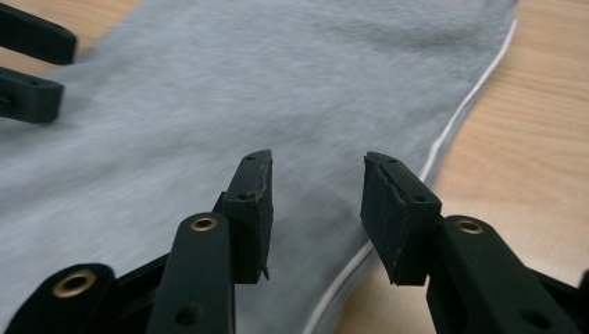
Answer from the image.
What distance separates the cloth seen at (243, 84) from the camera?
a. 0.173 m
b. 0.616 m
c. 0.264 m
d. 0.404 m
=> a.
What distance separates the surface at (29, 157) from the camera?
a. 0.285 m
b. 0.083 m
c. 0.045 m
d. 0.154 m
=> d.
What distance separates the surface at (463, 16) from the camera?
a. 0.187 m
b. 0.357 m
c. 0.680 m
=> a.
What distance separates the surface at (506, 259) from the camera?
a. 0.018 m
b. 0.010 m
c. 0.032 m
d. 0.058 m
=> d.
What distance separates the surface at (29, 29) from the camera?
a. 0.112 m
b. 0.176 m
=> b.
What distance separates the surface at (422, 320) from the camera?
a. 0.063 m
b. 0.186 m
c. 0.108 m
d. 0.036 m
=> c.
